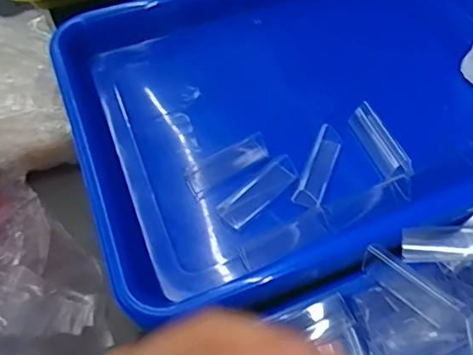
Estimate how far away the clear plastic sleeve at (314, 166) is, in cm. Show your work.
Edge pixels: (333, 127), (300, 205)
True size ~ 5.4 cm
Apparent size = sqrt((333 - 300)**2 + (205 - 127)**2) = 85 px
Focal length ~ 520 px
Distance = focal length * true size / apparent size = 520 * 5.4 / 85 = 33.0 cm
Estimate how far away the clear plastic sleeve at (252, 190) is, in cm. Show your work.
Edge pixels: (223, 221), (291, 163)
True size ~ 5.6 cm
Apparent size = sqrt((291 - 223)**2 + (221 - 163)**2) = 89 px
Distance = focal length * true size / apparent size = 520 * 5.6 / 89 = 32.7 cm
